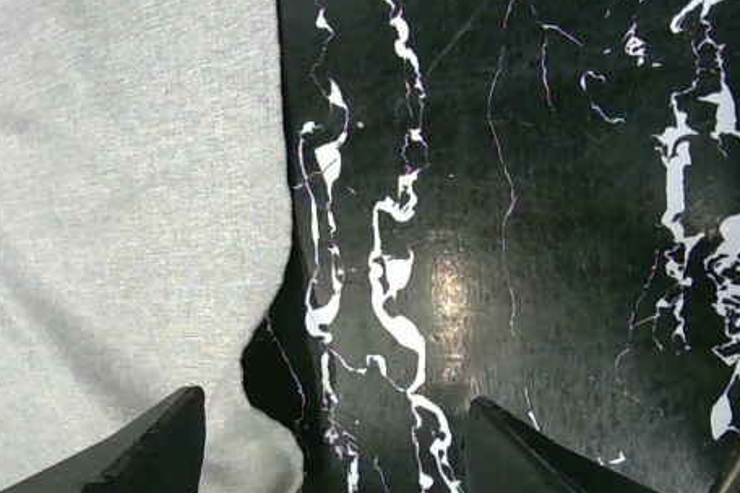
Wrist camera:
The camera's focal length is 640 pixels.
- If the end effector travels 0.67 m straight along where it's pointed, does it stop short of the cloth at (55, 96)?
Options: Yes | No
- No
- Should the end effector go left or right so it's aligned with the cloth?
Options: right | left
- left
